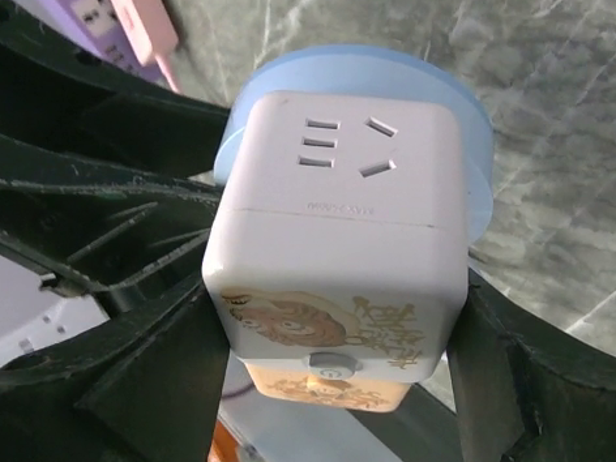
The white cube socket at (341, 196) sits 11.3 centimetres from the camera.
The spot at pixel (273, 274) and the spot at pixel (557, 180) differ in depth, and the closer of them is the spot at pixel (273, 274).
Relative to the camera, the spot at pixel (218, 199) sits at a depth of 18.7 centimetres.
The straight-line distance between the spot at pixel (460, 291) and the white cube socket at (341, 196) is 3.3 centimetres.
The depth of the spot at pixel (530, 107) is 23.2 centimetres.
Along the camera's viewing axis, the spot at pixel (574, 265) is 25.2 centimetres out.
